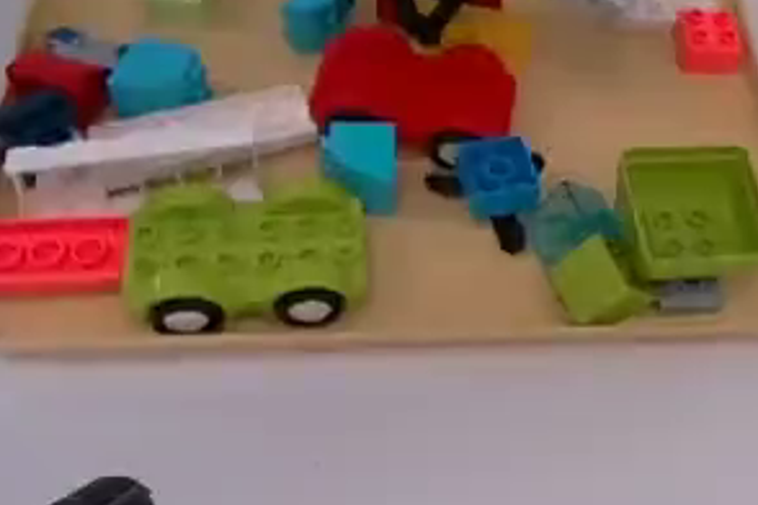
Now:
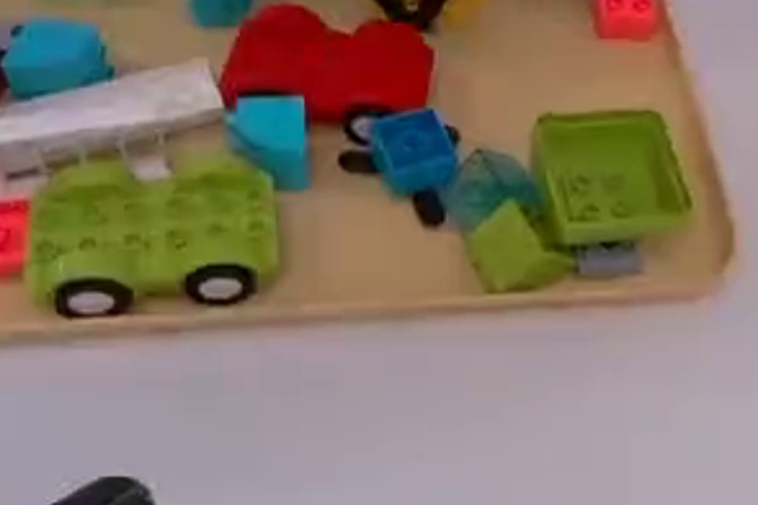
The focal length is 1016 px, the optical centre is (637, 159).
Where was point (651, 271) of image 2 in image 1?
[732, 309]
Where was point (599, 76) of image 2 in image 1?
[682, 109]
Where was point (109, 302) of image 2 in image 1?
[203, 321]
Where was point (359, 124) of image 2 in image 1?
[445, 150]
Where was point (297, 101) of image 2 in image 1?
[388, 128]
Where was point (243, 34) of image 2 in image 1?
[333, 56]
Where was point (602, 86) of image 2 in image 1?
[685, 120]
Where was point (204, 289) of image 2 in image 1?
[294, 312]
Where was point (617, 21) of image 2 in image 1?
[702, 55]
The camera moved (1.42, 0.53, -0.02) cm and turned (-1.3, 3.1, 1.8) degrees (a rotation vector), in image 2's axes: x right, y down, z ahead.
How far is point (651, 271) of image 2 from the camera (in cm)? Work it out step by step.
In image 1: (732, 309)
Lens distortion: small
Without the rotation = (732, 309) rotated by (1.3, -3.1, -1.8) degrees = (681, 283)
Parallax in x = 681 - 651 = 30 px
Pixels from centre = 681 - 637 = 44 px
Depth = (focal length * move right - pixels from centre * move ahead) / parallax = (1016 * 1.42 - 44 * (-0.02)) / 30 = (1442.72 - (-0.88)) / 30 = 1443.6 / 30 = 48.1 cm
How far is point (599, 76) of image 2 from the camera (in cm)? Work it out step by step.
In image 1: (682, 109)
Lens distortion: small
Without the rotation = (682, 109) rotated by (1.3, -3.1, -1.8) degrees = (625, 85)
Parallax in x = 625 - 599 = 26 px
Pixels from centre = 625 - 637 = -12 px
Depth = (focal length * move right - pixels from centre * move ahead) / parallax = (1016 * 1.42 - (-12) * (-0.02)) / 26 = (1442.72 - 0.24) / 26 = 1442.48 / 26 = 55.5 cm
